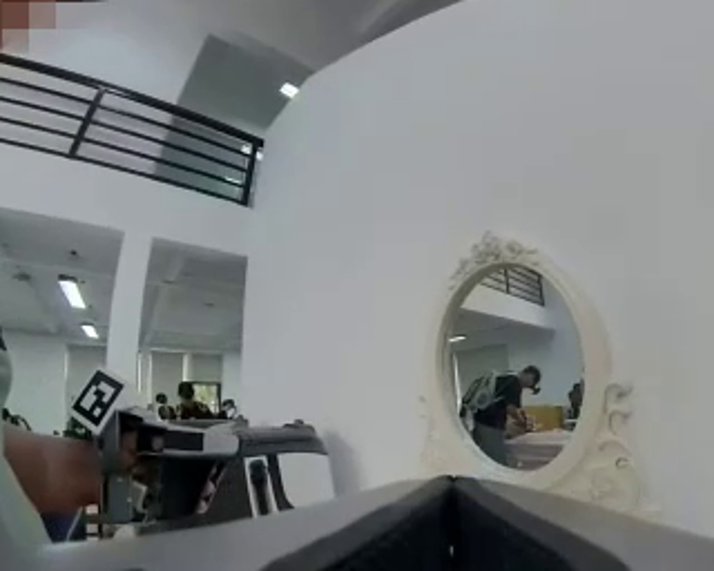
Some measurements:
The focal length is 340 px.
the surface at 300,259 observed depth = 1.98 m
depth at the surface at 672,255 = 0.51 m
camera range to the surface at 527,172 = 0.85 m
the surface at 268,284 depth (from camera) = 2.36 m
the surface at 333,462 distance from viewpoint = 1.39 m
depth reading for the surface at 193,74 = 3.85 m
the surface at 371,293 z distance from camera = 1.34 m
